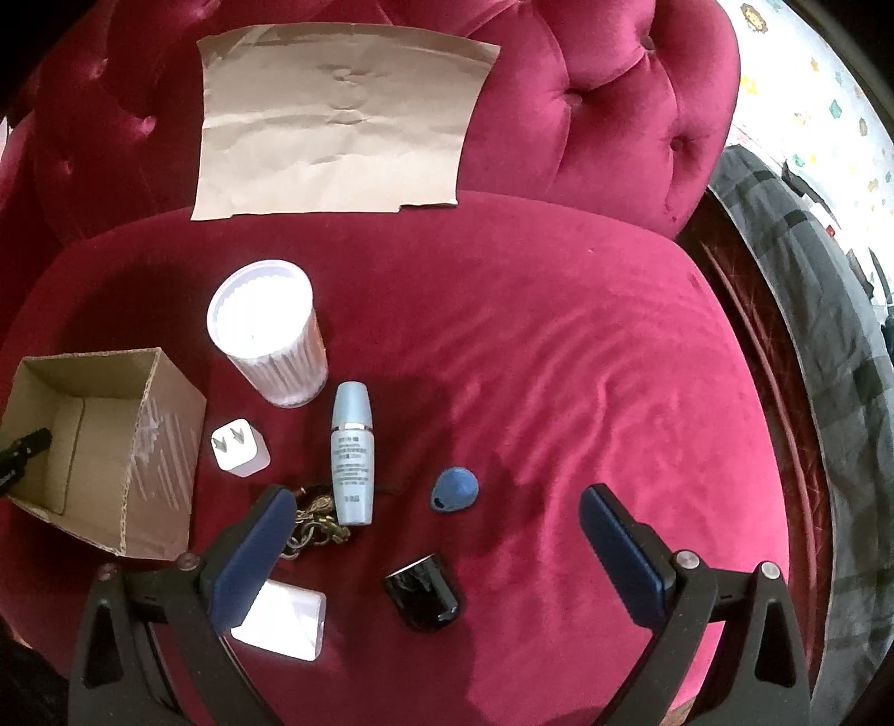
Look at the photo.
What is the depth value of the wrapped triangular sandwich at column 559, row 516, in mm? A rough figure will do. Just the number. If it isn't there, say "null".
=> null
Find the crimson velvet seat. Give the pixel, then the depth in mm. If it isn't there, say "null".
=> column 559, row 363, 261 millimetres
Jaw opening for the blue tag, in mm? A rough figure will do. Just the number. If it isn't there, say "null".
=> 30
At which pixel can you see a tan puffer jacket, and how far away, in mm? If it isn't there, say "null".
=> null
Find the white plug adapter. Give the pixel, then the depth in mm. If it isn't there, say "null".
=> column 241, row 450, 173 millimetres
